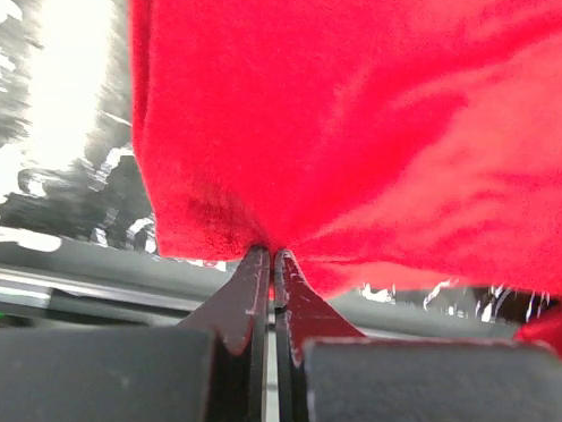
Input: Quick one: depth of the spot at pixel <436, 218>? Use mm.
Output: 292 mm, roughly.
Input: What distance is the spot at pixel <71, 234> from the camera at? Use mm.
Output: Roughly 267 mm.
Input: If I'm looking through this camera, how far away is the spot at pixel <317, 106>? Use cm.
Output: The spot at pixel <317, 106> sits about 24.4 cm away.
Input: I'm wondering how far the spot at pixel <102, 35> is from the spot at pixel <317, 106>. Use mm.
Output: roughly 119 mm
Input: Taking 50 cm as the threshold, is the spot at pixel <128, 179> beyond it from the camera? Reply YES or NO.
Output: NO
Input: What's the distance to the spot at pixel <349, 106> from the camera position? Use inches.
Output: It's about 9.7 in away.
